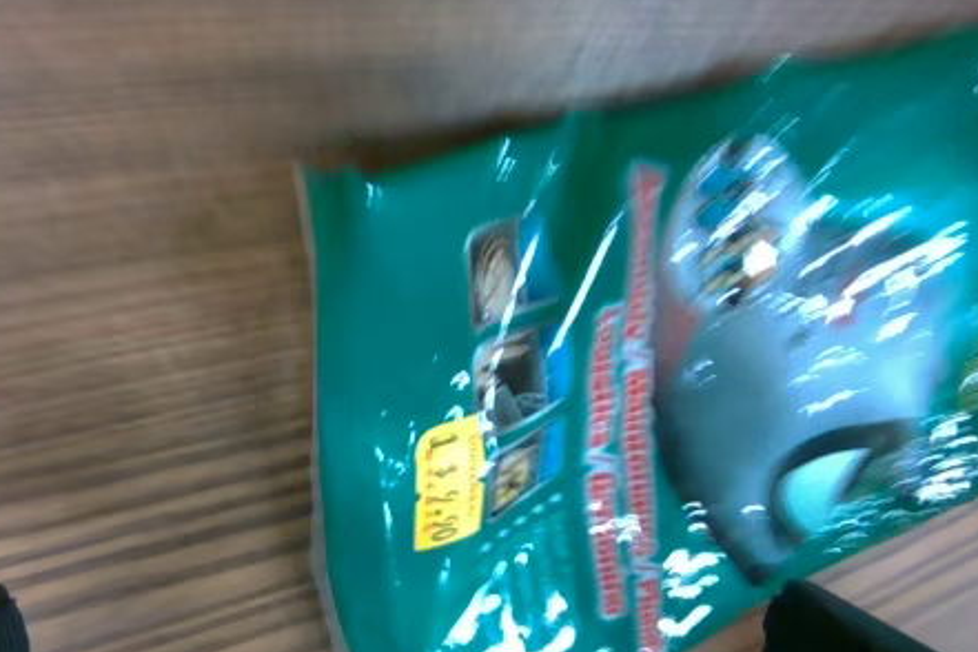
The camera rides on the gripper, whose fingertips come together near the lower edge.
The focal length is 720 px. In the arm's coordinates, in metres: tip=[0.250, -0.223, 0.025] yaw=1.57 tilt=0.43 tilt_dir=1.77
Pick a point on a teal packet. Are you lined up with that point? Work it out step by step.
Teal packet: pixel (715, 313)
Spot straight below the gripper: (323, 515)
Offset right in the picture ≈ 0.078 m
Offset up in the picture ≈ 0.026 m
Picture right, in the arm's axes = (cos(yaw), sin(yaw)) = (cos(1.57), sin(1.57)) = (0.001, 1.000)
Picture up, in the arm's axes = (-sin(yaw), cos(yaw)) = (-1.000, 0.001)
Move = offset right × picture right + offset up × picture up = 0.078 × (0.001, 1.000) + 0.026 × (-1.000, 0.001) = (-0.026, 0.078) m
Goal = tip + move = (0.250, -0.223) + (-0.026, 0.078) = (0.224, -0.145) m
Length of the move = √((-0.026)² + 0.078²) = 0.082 m
Lined up (within 0.02 m)? 0.082 ≥ 0.02, so no
